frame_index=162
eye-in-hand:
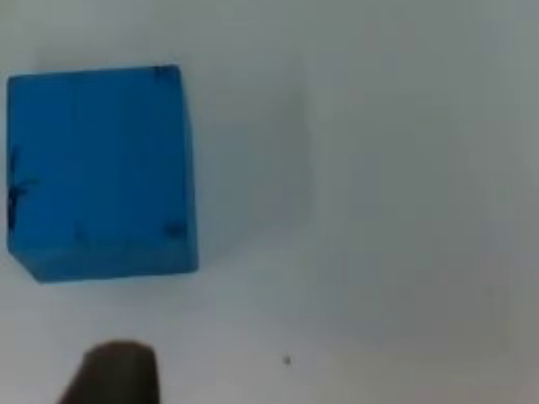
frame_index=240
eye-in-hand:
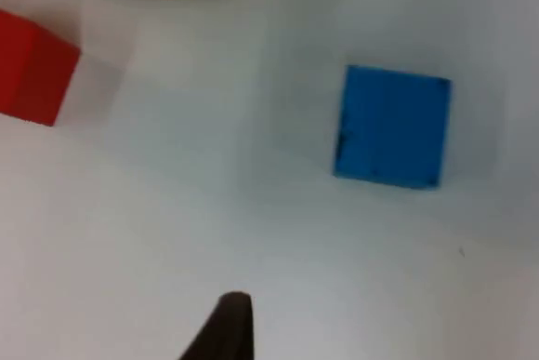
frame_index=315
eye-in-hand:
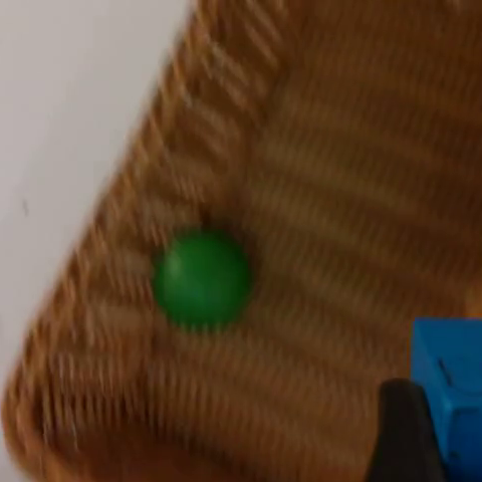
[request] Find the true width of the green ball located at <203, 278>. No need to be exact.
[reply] The green ball located at <203, 278> measures 4 cm across.
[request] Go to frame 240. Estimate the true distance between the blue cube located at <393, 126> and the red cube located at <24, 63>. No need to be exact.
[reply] The red cube located at <24, 63> lies at a distance from the blue cube located at <393, 126> of about 18 cm.
